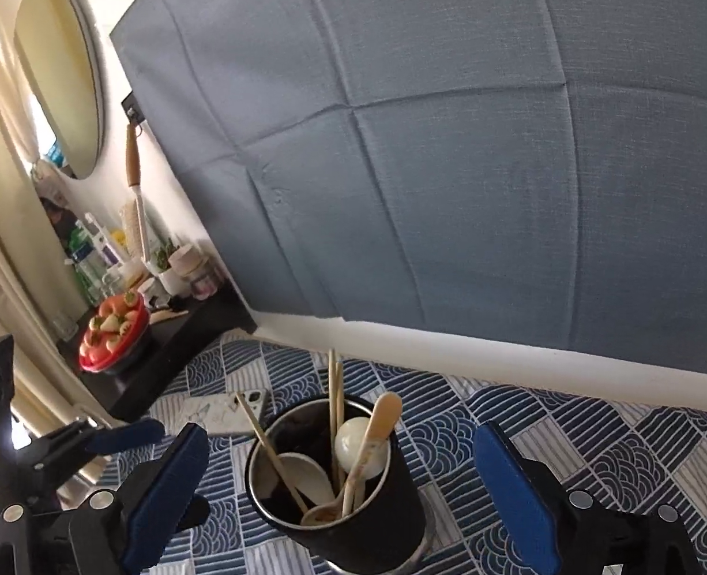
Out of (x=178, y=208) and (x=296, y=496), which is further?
(x=178, y=208)

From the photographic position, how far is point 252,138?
1.366 ft

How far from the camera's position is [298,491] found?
23.3cm

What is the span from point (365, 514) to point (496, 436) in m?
0.113

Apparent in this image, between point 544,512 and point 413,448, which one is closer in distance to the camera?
point 544,512

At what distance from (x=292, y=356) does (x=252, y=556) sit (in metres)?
0.305

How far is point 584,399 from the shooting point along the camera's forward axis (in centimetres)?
33.1

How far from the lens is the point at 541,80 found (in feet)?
0.734

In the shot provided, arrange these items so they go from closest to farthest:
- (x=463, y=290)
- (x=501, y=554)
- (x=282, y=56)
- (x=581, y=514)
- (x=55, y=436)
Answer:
(x=581, y=514), (x=55, y=436), (x=501, y=554), (x=282, y=56), (x=463, y=290)

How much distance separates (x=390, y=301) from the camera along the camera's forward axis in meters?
0.487

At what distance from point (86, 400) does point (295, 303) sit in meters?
0.830

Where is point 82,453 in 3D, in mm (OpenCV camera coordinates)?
(-176, 102, 160)

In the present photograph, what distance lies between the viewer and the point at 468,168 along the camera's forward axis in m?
0.311

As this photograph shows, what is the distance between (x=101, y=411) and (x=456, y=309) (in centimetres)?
109.2

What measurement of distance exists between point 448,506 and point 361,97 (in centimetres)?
40.6

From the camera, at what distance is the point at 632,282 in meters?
0.277

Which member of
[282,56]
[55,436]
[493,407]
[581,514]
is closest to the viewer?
[581,514]

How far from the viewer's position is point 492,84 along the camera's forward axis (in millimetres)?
249

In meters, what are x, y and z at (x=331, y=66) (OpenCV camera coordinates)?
(-0.018, -0.223, 0.307)

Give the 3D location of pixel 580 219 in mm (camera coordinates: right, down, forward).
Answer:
(211, -69, 277)

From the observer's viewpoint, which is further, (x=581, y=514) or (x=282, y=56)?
(x=282, y=56)

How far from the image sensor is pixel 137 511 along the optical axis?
0.060 metres

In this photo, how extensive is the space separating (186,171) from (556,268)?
1.811 ft
